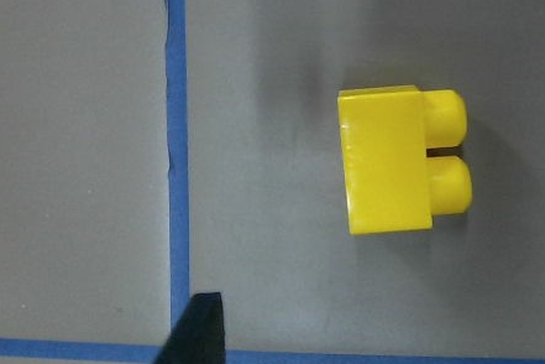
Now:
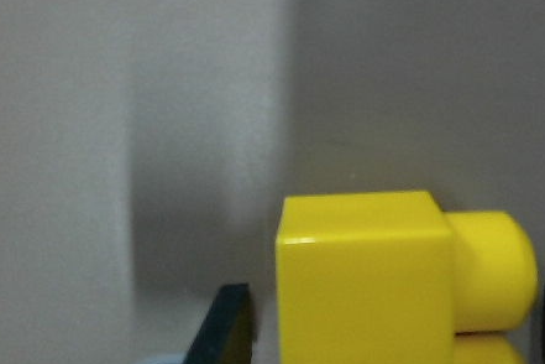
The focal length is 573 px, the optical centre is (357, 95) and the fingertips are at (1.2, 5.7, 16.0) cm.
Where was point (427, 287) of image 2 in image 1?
[411, 119]
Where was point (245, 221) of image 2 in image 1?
[320, 103]
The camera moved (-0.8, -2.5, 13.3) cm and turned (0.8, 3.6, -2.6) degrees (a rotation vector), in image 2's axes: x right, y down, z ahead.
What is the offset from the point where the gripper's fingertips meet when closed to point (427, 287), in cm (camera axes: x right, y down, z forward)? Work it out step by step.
In image 1: (411, 119)
Lens distortion: small
Without the rotation = (411, 119) rotated by (-0.8, -3.6, 2.6) degrees = (374, 129)
Parallax in y = 129 - 287 = -158 px
Pixels from centre = 129 - 95 = 34 px
Depth = (focal length * move down - pixels from centre * move ahead) / parallax = (573 * (-2.5) - 34 * 13.3) / (-158) = (-1432.5 - 452.2) / (-158) = -1884.7 / (-158) = 11.9 cm
Right of the camera = (x - centre x) * depth / focal length = (427 - 357) * 11.9 / 573 = 1.5 cm
Down from the camera = (y - centre y) * depth / focal length = (287 - 95) * 11.9 / 573 = 4.0 cm
Offset = (right, down, depth) - fingertips = (1.5, 4.0, 11.9) - (1.2, 5.7, 16.0) = (0.3, -1.7, -4.1) cm
Would closing now pinch that exact spot? no
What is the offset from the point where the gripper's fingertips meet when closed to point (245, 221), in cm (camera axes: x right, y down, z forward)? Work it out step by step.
In image 1: (320, 103)
Lens distortion: small
Without the rotation = (320, 103) rotated by (-0.8, -3.6, 2.6) degrees = (283, 109)
Parallax in y = 109 - 221 = -112 px
Pixels from centre = 109 - 95 = 14 px
Depth = (focal length * move down - pixels from centre * move ahead) / parallax = (573 * (-2.5) - 14 * 13.3) / (-112) = (-1432.5 - 186.2) / (-112) = -1618.7 / (-112) = 14.5 cm
Right of the camera = (x - centre x) * depth / focal length = (245 - 357) * 14.5 / 573 = -2.8 cm
Down from the camera = (y - centre y) * depth / focal length = (221 - 95) * 14.5 / 573 = 3.2 cm
Offset = (right, down, depth) - fingertips = (-2.8, 3.2, 14.5) - (1.2, 5.7, 16.0) = (-4.0, -2.5, -1.5) cm
Would closing now pinch that exact spot? no
